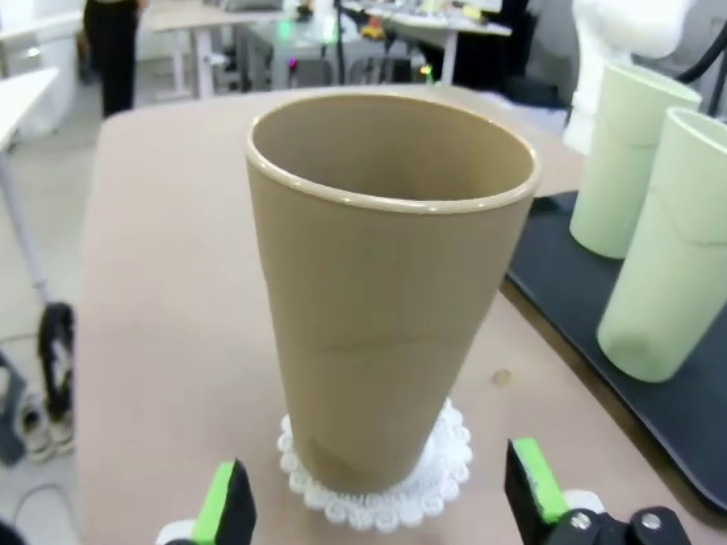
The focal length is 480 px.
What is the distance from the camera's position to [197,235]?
0.364 metres

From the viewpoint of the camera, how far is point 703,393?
26.3cm

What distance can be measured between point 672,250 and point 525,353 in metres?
0.112

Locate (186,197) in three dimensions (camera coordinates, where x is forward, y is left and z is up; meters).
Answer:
(0.411, 0.160, 0.069)

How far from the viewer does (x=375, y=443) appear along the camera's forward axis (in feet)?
0.555

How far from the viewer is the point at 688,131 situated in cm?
19.3

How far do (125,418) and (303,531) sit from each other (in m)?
0.112

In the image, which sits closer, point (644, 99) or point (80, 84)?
point (644, 99)

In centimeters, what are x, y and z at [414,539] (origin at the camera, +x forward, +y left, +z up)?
(19.1, -2.4, -11.9)

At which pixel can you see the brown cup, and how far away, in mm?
(385, 283), 114 mm

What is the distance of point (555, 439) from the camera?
0.777 ft

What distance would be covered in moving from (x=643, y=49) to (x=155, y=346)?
773 mm

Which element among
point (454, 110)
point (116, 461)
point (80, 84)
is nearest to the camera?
point (454, 110)

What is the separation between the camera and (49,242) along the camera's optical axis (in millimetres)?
1807

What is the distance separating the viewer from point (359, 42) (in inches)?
76.24

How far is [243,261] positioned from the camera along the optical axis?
0.340 m

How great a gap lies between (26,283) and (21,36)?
2.124 metres

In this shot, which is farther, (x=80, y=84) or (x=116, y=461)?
(x=80, y=84)
